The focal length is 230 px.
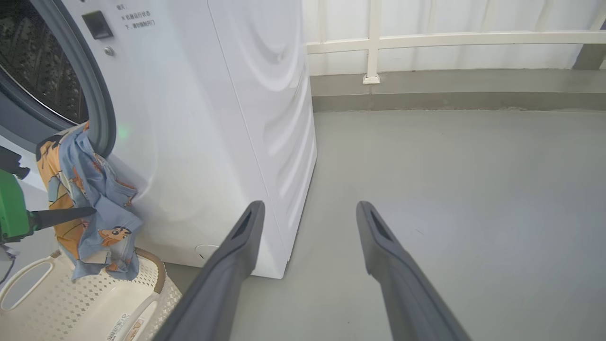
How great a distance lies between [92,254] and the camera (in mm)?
337

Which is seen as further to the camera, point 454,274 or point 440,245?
point 440,245

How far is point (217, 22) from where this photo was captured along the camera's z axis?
0.711 ft

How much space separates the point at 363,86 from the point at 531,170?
61.2 centimetres

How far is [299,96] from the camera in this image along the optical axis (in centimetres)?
51.1

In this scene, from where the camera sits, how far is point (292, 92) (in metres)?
0.459

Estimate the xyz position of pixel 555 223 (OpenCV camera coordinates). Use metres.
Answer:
(0.538, 0.114, 0.473)

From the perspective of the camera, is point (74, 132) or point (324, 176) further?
point (324, 176)

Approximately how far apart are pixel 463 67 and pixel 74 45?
120.6cm

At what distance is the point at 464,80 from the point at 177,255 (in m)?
1.124

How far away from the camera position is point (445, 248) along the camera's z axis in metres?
0.474

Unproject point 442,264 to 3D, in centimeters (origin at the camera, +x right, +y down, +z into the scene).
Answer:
(27.2, 18.5, 45.1)

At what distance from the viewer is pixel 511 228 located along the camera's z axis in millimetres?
483

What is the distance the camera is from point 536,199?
20.71 inches

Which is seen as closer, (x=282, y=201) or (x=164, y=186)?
(x=164, y=186)

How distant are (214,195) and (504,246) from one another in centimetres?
55.9

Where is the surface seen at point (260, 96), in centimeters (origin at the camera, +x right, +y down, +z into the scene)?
(-6.0, -10.1, 31.8)

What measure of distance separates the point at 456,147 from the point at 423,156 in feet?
0.380

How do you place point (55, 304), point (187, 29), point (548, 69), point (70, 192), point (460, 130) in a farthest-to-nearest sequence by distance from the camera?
1. point (548, 69)
2. point (460, 130)
3. point (55, 304)
4. point (70, 192)
5. point (187, 29)

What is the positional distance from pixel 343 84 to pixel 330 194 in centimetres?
57.6

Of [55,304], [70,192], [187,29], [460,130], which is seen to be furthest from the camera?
[460,130]

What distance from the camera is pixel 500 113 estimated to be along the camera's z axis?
2.662 ft

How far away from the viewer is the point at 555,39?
75.1 cm
